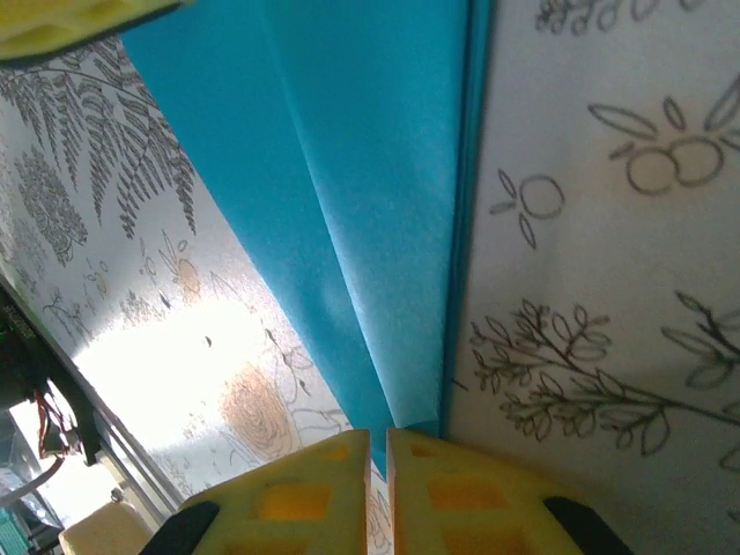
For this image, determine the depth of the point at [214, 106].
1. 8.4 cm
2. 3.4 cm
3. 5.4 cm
1
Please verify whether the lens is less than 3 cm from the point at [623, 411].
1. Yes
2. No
2
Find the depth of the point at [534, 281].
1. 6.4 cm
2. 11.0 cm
1
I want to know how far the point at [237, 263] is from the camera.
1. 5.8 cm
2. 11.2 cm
2
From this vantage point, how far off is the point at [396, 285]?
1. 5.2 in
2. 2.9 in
2
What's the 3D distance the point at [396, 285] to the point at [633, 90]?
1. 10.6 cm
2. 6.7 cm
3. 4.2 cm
3
